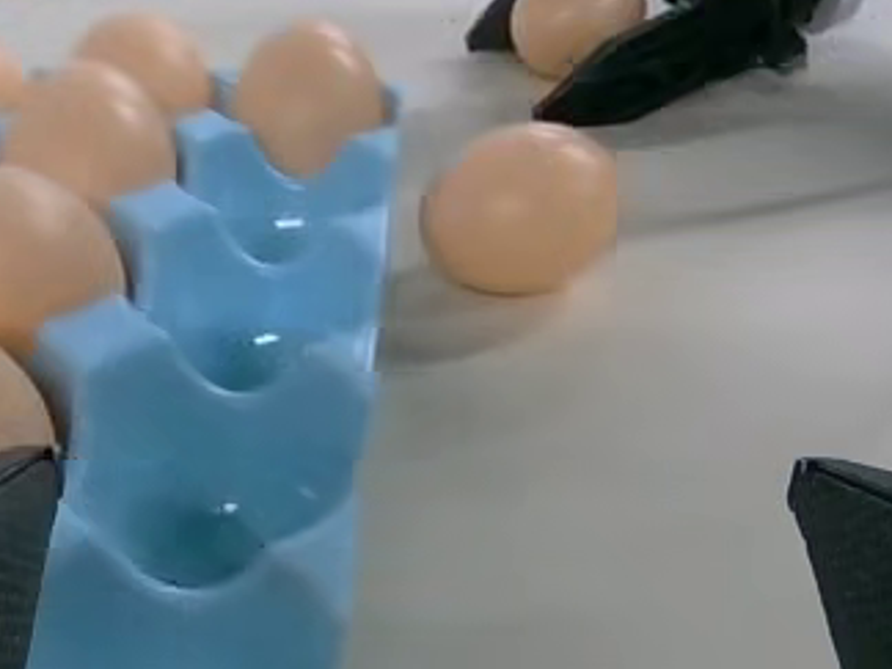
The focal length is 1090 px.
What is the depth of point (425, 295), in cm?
27.7
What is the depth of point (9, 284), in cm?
20.2
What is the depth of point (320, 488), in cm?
19.5
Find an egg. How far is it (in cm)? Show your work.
Position in the image: (521, 216)
Opposite edges: (422, 209), (618, 209)
Size in the image = 618 - 422 = 196 px
Actual size ≈ 4.8 cm
Depth = focal length · actual size / size in the image = 1090 · 4.8 / 196 = 26.7 cm
